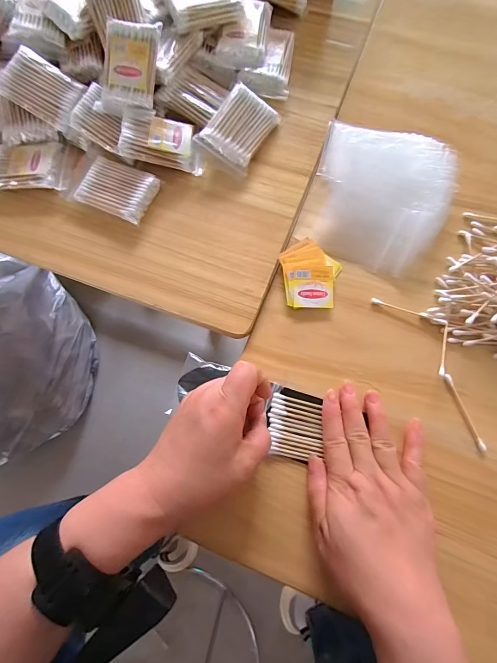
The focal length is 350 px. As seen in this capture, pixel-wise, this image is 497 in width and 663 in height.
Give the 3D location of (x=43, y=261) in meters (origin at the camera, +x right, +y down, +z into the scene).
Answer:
(-0.213, -0.073, 0.359)

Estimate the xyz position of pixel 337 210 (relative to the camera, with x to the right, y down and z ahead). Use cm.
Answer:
(9.2, -12.5, 35.7)

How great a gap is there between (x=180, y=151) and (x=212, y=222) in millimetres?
82

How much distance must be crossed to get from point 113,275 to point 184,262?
7.3 centimetres

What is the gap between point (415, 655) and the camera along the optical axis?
214 millimetres

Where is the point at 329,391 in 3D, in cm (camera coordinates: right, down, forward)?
(7.4, 5.5, 31.6)

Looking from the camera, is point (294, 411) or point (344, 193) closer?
point (294, 411)

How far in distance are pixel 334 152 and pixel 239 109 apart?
111mm

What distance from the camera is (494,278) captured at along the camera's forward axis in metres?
0.34

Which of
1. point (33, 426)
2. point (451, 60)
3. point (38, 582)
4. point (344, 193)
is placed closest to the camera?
point (38, 582)

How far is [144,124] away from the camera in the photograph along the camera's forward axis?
14.31 inches

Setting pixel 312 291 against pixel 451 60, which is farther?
pixel 451 60

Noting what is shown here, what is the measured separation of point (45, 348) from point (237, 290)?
23.18 inches

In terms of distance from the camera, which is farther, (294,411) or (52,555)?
(294,411)

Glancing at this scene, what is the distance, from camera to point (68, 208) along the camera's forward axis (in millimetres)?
375

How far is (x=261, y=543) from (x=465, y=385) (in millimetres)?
236

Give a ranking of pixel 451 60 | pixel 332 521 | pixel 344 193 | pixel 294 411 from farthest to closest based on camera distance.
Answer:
pixel 451 60 > pixel 344 193 > pixel 294 411 > pixel 332 521

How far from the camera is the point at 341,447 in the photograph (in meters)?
0.29

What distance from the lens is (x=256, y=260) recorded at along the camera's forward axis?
35.8 cm

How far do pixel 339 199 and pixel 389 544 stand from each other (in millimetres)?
310

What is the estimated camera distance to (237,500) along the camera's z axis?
1.001 feet

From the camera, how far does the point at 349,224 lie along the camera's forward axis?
1.164 feet

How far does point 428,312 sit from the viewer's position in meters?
0.34
